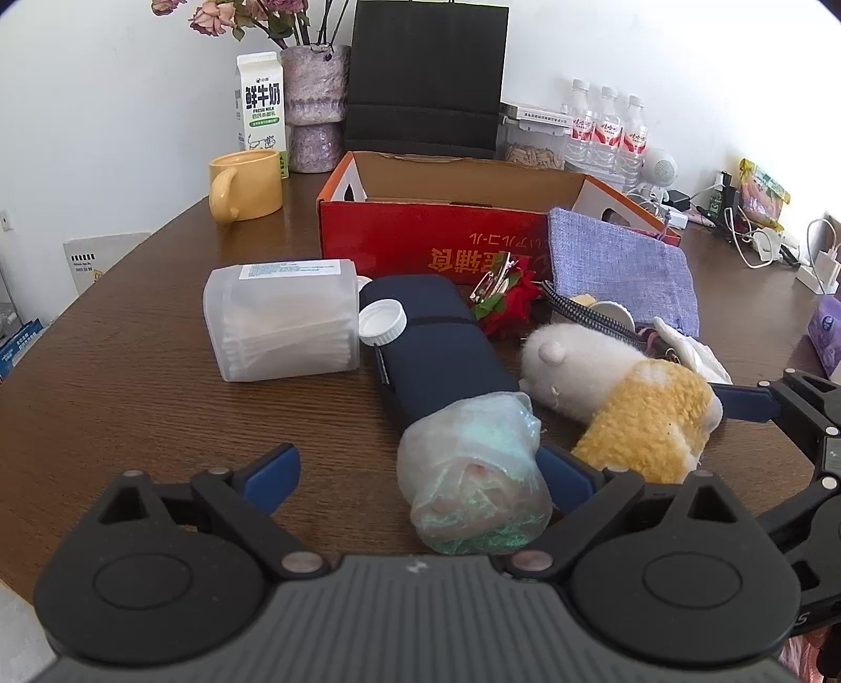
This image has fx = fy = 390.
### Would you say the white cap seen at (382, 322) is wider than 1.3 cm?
Yes.

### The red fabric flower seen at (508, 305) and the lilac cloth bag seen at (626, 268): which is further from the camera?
The lilac cloth bag.

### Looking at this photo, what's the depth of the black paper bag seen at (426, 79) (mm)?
Around 533 mm.

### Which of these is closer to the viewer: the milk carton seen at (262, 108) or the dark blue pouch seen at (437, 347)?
The dark blue pouch.

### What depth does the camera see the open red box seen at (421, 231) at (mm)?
Around 295 mm.

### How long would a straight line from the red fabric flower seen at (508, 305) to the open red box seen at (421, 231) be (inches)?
Around 3.8 in.

